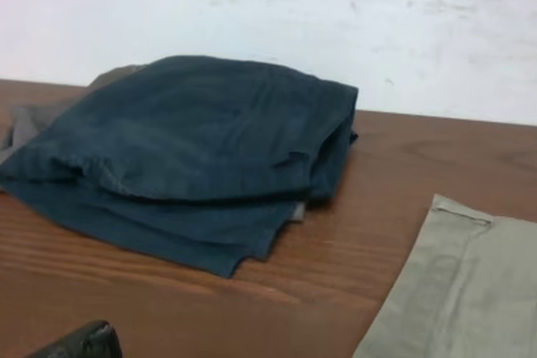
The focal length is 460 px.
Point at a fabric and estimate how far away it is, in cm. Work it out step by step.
Location: (175, 166)
Opposite edges: (61, 116), (332, 194)
Span in pixels = √((332 - 61)² + (194 - 116)²) = 282 px
Actual span ≈ 25.2 cm
Depth = focal length × actual span / span in pixels = 460 × 25.2 / 282 = 41.1 cm
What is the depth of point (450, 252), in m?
0.378
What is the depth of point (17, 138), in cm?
42.7
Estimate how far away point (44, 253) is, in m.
0.346
